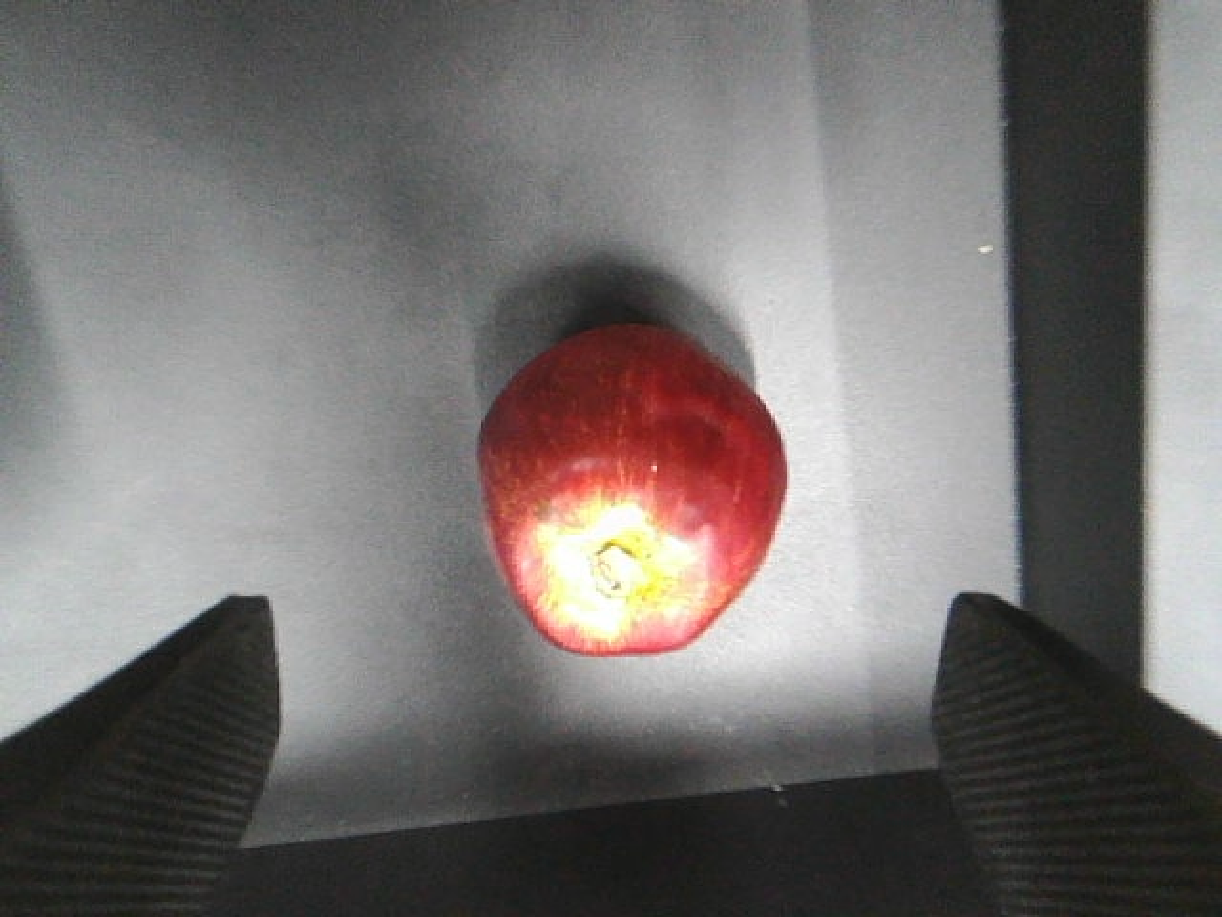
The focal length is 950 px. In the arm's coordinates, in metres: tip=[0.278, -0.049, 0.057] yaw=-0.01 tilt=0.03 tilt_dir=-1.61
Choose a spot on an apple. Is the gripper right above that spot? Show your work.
Apple: pixel (634, 459)
Spot straight below the gripper: (608, 423)
Error right in the picture ≈ 0.006 m
Error up in the picture ≈ -0.006 m
Picture right, in the arm's axes = (cos(yaw), sin(yaw)) = (cos(-0.01), sin(-0.01)) = (1.000, -0.010)
Picture up, in the arm's axes = (-sin(yaw), cos(yaw)) = (0.010, 1.000)
Move = error right * picture right + error up * picture up = 0.006 * (1.000, -0.010) + (-0.006) * (0.010, 1.000) = (0.006, -0.006) m
Target = tip + move = (0.278, -0.049) + (0.006, -0.006) = (0.284, -0.055) m
Length of the move = sqrt(0.006^2 + (-0.006)^2) = 0.008 m
Lined up (within 0.02 m)? 0.008 < 0.02, so yes
